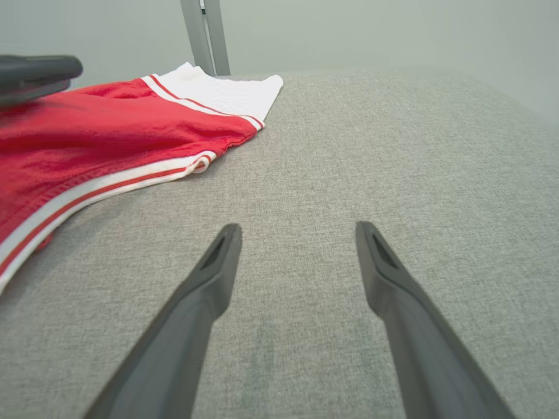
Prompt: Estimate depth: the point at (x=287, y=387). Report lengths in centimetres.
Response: approximately 12.7cm

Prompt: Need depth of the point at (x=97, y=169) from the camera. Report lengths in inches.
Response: approximately 7.7in

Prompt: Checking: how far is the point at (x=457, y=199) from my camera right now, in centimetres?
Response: approximately 19.8cm

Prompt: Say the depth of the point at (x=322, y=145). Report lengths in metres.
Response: approximately 0.243m

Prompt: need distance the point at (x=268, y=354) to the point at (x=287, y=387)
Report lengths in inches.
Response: approximately 0.7in

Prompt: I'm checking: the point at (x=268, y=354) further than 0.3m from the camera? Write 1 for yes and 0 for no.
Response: 0

